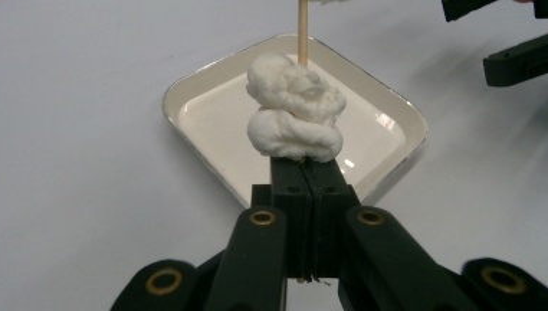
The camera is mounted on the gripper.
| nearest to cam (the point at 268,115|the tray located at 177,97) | The point at 268,115 |
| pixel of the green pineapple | No green pineapple in this image |
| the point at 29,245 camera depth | 167 mm |
